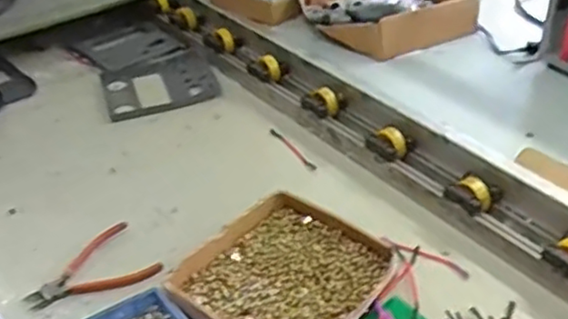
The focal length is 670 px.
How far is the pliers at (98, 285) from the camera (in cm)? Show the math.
Edges: (31, 306), (127, 224)
Actual size parallel to the image plane ≈ 15.2 cm
Size in the image = √((127 − 31)² + (306 − 224)²) = 126 px
Distance = focal length × actual size ÷ size in the image = 670 × 15.2 ÷ 126 = 80.8 cm
